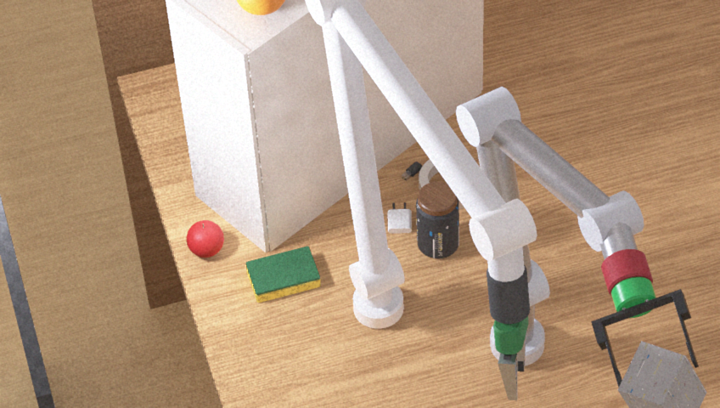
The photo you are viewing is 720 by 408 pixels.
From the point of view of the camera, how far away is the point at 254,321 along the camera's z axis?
11.356 ft

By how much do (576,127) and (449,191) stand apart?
14.08 inches

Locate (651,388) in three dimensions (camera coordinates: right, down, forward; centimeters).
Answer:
(39.4, 24.8, 286.9)

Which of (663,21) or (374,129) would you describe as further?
(663,21)

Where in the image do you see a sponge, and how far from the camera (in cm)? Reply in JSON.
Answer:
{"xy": [283, 274], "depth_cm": 348.8}

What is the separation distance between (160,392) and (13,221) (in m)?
0.584

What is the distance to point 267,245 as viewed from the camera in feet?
11.620

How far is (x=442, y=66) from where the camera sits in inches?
142.66

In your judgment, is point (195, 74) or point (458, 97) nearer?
point (195, 74)

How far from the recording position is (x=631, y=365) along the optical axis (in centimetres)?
289.7

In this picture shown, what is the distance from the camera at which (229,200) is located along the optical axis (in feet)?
11.618

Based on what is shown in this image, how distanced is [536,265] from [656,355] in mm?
426

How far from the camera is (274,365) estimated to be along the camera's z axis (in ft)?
11.166

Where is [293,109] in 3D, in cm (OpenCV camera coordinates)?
(-10.6, -15.0, 336.4)

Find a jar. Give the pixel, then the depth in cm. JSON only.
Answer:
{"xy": [437, 220], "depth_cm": 344.8}

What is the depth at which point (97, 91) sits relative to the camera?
16.074ft

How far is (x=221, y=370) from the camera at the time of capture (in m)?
3.401

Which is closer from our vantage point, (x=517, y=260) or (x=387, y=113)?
(x=517, y=260)

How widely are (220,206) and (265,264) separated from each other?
5.91 inches
